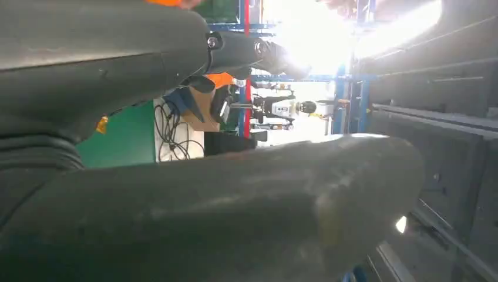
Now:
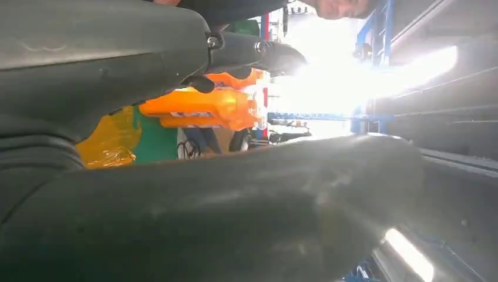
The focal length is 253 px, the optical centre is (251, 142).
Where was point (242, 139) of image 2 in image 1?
[223, 100]
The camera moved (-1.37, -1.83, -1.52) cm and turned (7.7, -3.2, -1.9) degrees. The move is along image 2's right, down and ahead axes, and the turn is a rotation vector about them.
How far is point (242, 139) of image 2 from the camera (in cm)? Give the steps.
In image 1: (223, 100)
Lens distortion: small
With the camera's turn undone = (223, 100) rotated by (-7.7, 3.2, 1.9) degrees = (238, 134)
Parallax in y = 134 - 139 = -5 px, too small to triangulate
Estimated depth ≈ 99.2 cm
